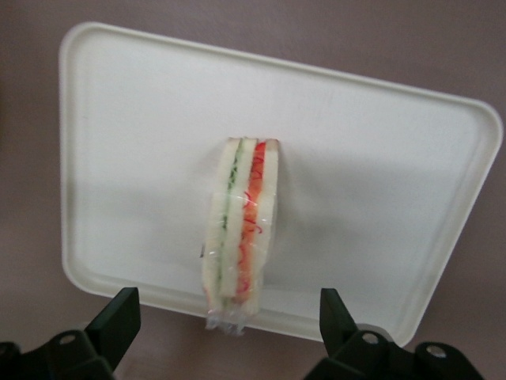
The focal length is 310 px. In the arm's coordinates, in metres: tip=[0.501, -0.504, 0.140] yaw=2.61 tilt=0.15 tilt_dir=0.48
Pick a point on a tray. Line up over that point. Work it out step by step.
Tray: at (385, 164)
Where the gripper would land: (242, 249)
Gap right in the picture: about 0.121 m
Gap up in the picture: about 0.041 m
Picture right, in the arm's axes = (cos(yaw), sin(yaw)) = (cos(2.61), sin(2.61)) = (-0.862, 0.507)
Picture up, in the arm's axes = (-sin(yaw), cos(yaw)) = (-0.507, -0.862)
Move = gap right * picture right + gap up * picture up = 0.121 * (-0.862, 0.507) + 0.041 * (-0.507, -0.862) = (-0.125, 0.026) m
New position = tip + move = (0.501, -0.504) + (-0.125, 0.026) = (0.376, -0.478) m
Distance to move = sqrt((-0.125)^2 + 0.026^2) = 0.128 m
Lined up before the move (within 0.02 m)? 0.128 >= 0.02, so no
